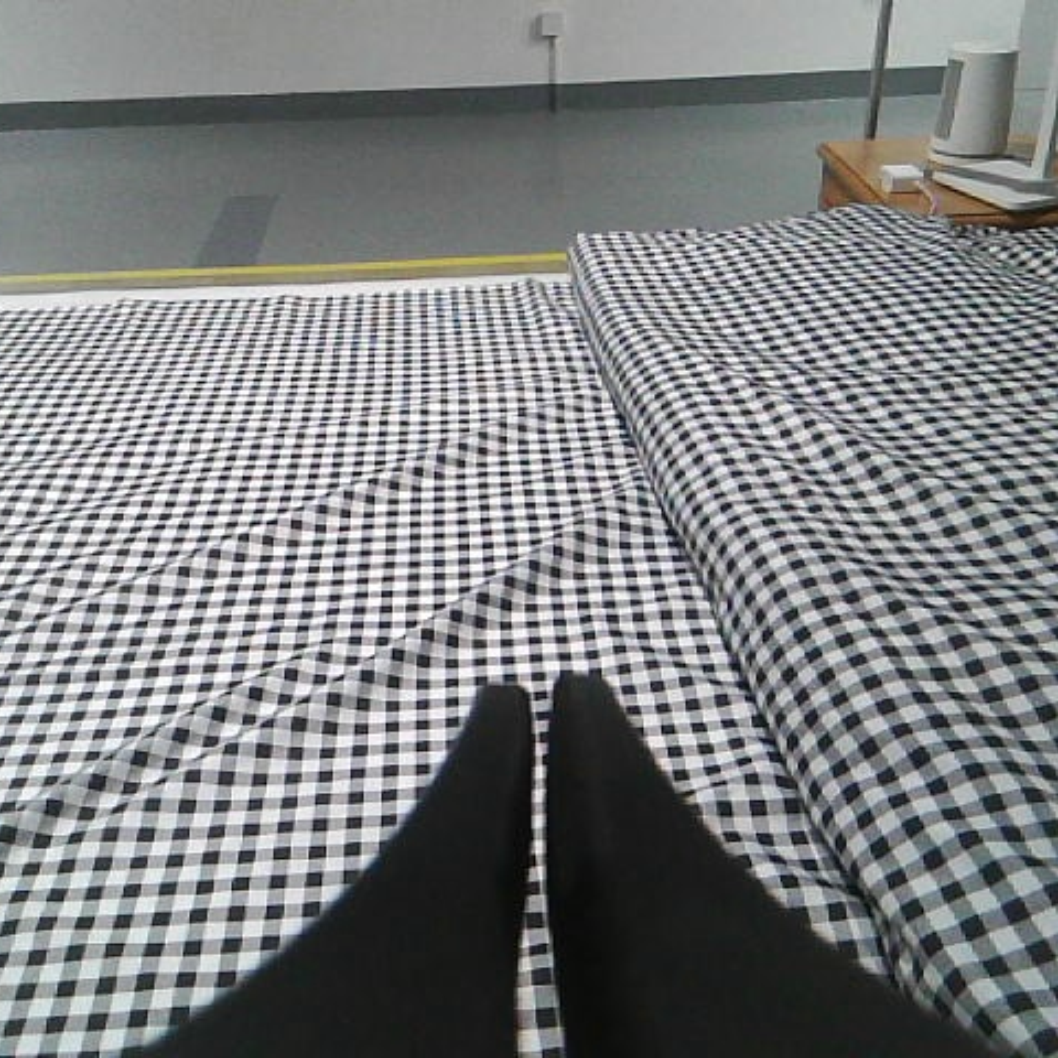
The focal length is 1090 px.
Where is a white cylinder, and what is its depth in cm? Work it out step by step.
Location: (975, 109)
Edges: (941, 95), (1013, 107)
Size in pixels = √((1013 - 941)² + (107 - 95)²) = 73 px
True size ≈ 12.2 cm
Depth = focal length × true size / size in pixels = 1090 × 12.2 / 73 = 182.2 cm
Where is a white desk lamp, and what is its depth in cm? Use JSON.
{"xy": [1019, 186], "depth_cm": 177.1}
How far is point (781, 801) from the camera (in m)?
0.68
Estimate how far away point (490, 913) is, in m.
0.07
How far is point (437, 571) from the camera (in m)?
0.91
